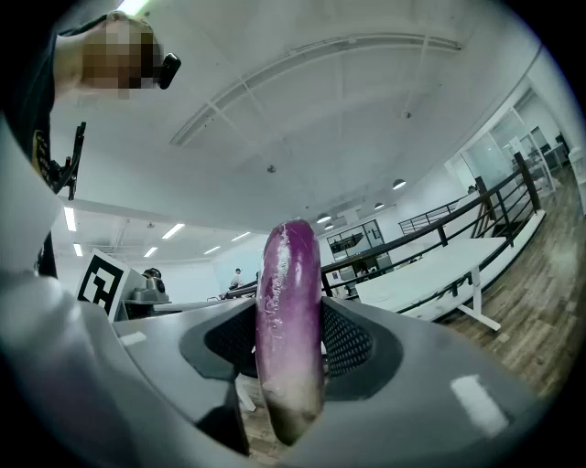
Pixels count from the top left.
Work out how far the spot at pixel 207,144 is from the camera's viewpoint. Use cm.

That's 191.8 cm.

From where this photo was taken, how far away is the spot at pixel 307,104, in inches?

It's about 78.2 in away.

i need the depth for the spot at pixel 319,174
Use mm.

It's about 4023 mm away.

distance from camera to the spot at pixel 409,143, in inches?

Its depth is about 137.7 in.

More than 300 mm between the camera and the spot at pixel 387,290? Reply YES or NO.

YES

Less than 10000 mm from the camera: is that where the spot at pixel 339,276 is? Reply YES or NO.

YES

